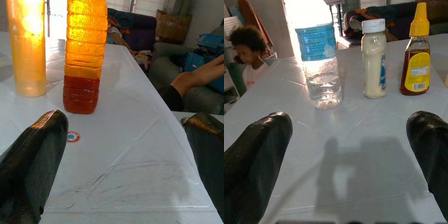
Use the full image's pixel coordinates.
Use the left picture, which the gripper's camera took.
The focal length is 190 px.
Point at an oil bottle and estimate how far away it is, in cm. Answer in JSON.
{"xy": [84, 56], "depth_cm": 25.6}
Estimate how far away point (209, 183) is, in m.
0.080
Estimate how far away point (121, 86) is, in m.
0.419
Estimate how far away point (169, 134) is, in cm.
27.7
